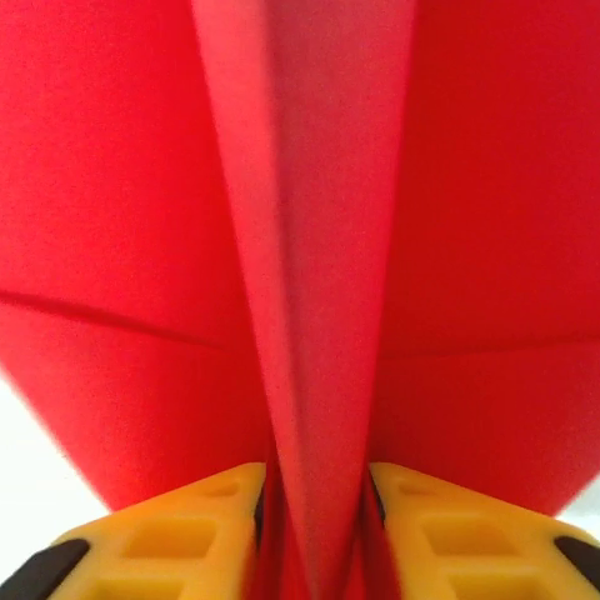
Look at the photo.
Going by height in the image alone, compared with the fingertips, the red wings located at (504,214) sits higher.
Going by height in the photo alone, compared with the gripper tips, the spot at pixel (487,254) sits higher.
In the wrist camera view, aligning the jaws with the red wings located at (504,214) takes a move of 2.9 cm right and 5.1 cm up.
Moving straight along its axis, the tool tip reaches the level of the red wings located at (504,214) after 0.8 cm.
